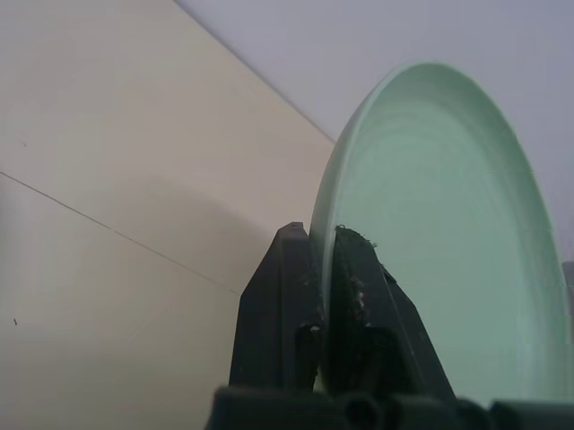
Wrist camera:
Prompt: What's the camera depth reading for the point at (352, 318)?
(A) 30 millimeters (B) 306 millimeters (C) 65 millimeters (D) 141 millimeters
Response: (C)

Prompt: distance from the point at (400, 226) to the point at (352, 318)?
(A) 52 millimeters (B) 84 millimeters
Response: (B)

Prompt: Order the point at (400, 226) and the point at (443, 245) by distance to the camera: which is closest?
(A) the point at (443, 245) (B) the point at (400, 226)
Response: (B)

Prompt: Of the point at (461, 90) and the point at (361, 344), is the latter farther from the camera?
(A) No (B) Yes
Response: (A)

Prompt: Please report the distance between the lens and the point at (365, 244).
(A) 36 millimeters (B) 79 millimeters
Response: (B)

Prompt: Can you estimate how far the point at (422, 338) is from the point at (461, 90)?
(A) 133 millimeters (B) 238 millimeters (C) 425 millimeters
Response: (A)

